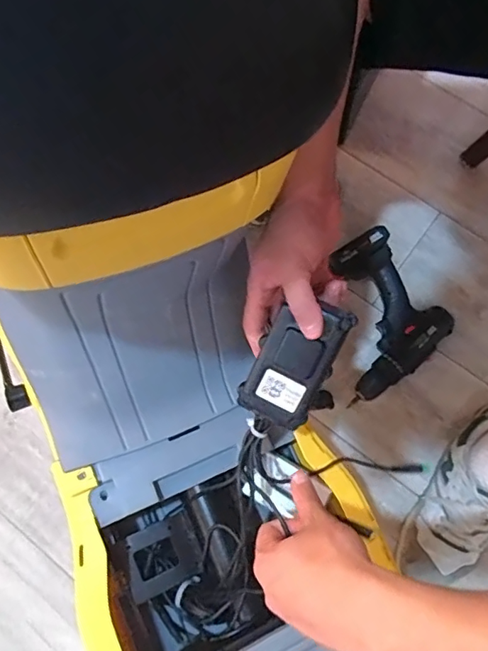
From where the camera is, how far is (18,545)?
73.2 cm

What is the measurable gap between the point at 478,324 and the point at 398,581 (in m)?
0.601

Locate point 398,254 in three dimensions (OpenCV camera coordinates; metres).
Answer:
(0.248, -0.113, 0.810)

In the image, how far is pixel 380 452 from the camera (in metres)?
0.745

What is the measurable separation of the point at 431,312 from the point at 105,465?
0.504 m

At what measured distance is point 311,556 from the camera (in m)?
0.328

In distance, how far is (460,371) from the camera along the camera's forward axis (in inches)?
29.92

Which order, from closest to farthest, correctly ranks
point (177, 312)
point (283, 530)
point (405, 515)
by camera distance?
point (283, 530) → point (177, 312) → point (405, 515)

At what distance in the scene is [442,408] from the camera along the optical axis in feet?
2.469

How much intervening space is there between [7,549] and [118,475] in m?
0.375

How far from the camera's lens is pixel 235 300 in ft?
1.577

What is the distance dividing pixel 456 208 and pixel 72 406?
0.679 metres

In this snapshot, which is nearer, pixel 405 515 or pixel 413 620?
pixel 413 620

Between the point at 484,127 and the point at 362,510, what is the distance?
0.698 metres

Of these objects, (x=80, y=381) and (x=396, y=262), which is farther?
(x=396, y=262)

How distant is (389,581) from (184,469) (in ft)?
0.837

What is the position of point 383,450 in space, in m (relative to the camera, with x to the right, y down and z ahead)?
(0.205, 0.184, 0.745)

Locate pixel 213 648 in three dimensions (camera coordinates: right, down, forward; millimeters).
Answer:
(-28, 300, 470)

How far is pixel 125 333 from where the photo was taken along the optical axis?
1.383 ft

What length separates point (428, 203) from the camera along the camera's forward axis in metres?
0.830

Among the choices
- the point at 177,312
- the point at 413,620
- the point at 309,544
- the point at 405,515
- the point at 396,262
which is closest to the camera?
the point at 413,620

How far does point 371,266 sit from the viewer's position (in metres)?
0.760

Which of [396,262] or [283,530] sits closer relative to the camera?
[283,530]
